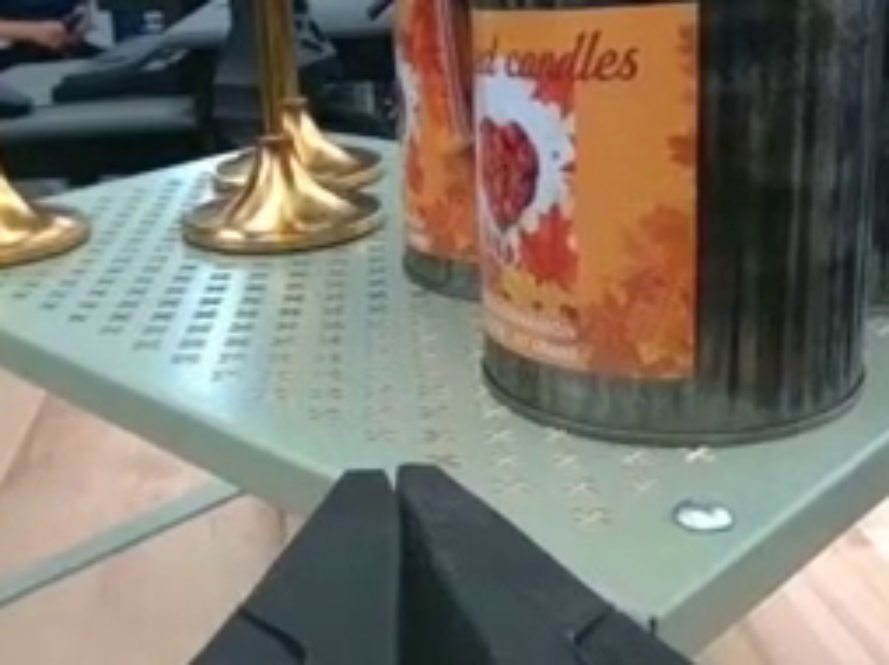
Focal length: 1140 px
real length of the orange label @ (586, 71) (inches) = 2.3
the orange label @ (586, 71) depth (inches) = 6.7
